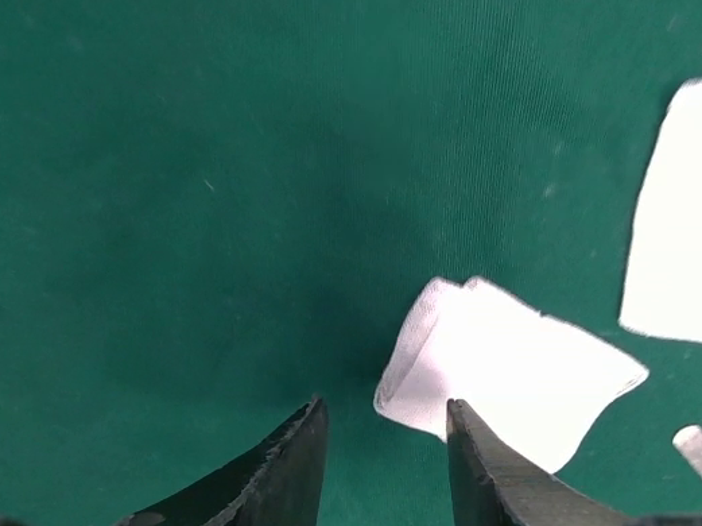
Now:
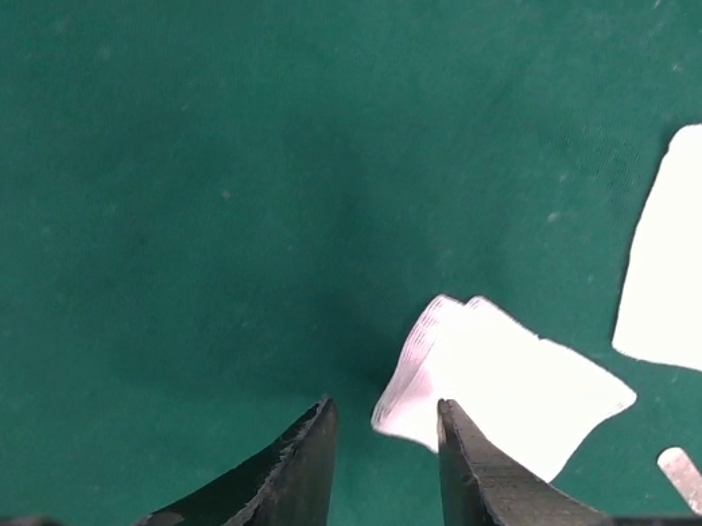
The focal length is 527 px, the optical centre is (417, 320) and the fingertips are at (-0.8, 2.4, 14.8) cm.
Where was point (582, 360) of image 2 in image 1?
[588, 338]
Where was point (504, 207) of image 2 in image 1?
[500, 178]
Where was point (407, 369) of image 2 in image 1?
[405, 354]
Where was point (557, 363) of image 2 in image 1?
[561, 343]
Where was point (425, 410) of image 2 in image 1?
[427, 396]
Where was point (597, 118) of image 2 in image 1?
[590, 84]
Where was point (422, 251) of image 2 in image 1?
[415, 233]
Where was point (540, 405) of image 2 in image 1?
[547, 387]
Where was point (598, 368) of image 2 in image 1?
[606, 346]
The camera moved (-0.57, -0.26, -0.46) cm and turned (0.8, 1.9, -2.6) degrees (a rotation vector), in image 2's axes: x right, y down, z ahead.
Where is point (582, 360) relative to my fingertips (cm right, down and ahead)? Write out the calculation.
Match in image 1: (588, 338)
Lens distortion: small, but the point shifts too little to triangulate reliably
Estimated depth ≈ 16.4 cm
Right of the camera = (x - centre x) × depth / focal length = (582 - 417) × 16.4 / 527 = 5.1 cm
Down from the camera = (y - centre y) × depth / focal length = (360 - 320) × 16.4 / 527 = 1.2 cm
From the fingertips = (right, down, depth) - fingertips = (5.1, 1.2, 16.4) - (-0.8, 2.4, 14.8) = (5.9, -1.2, 1.6) cm
Would the fingertips close on that exact spot? no
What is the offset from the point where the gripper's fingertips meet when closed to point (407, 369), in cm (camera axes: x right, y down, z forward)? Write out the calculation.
Match in image 1: (405, 354)
Lens distortion: small
Corrected for the turn = (405, 354) rotated by (-0.8, -1.9, 2.6) degrees = (386, 360)
Shift in x = 386 - 407 = -21 px
Pixels from centre = 386 - 417 = -31 px
Depth = (focal length × move right - pixels from centre × move ahead) / shift = (527 × (-0.57) - (-31) × (-0.46)) / (-21) = (-300.39 - 14.26) / (-21) = -314.65 / (-21) = 15.0 cm
Right of the camera = (x - centre x) × depth / focal length = (407 - 417) × 15.0 / 527 = -0.3 cm
Down from the camera = (y - centre y) × depth / focal length = (369 - 320) × 15.0 / 527 = 1.4 cm
From the fingertips = (right, down, depth) - fingertips = (-0.3, 1.4, 15.0) - (-0.8, 2.4, 14.8) = (0.5, -1.0, 0.2) cm
Would the fingertips close on that exact spot? maybe
